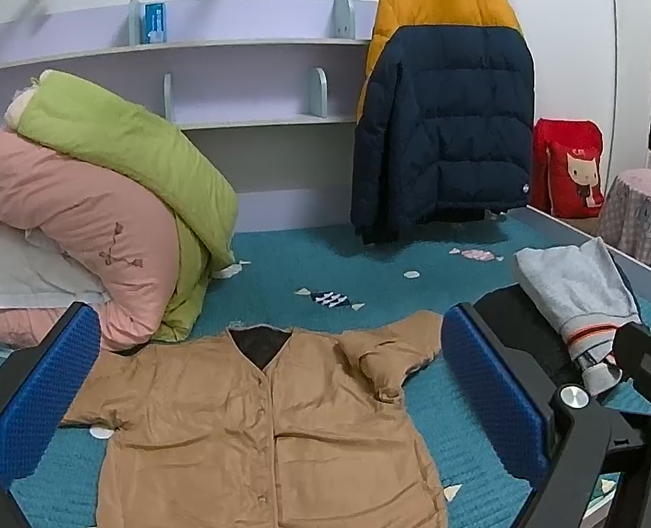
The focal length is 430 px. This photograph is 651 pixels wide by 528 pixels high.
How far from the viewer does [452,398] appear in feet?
2.404

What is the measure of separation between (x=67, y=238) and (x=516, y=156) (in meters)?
1.200

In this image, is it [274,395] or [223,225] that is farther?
[223,225]

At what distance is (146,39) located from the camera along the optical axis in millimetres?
1055

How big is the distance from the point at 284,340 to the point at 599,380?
0.609 meters

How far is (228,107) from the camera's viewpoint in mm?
1241

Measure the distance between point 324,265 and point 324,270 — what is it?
32 mm

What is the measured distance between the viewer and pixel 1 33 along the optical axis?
936 mm

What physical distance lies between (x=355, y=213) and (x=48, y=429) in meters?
1.152

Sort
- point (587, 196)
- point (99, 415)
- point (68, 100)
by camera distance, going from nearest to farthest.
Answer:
point (99, 415), point (68, 100), point (587, 196)

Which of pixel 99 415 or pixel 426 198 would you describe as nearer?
pixel 99 415

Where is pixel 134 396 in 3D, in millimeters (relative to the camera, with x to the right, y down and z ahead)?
(-315, 239, 654)

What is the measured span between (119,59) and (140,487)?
1.177m

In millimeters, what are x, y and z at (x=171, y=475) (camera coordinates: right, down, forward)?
(-209, 319, 537)

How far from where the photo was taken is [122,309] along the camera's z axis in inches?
30.68

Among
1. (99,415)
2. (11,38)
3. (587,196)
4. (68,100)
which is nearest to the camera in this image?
(99,415)

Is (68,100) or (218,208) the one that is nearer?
(68,100)

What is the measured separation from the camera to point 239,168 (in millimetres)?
1353

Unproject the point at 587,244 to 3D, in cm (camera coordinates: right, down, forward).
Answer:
(53.4, -1.6, 74.9)

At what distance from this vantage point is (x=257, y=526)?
47.3cm

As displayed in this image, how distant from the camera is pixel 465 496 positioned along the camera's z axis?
0.535m

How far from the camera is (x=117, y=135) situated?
827 millimetres

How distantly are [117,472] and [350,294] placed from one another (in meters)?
0.719
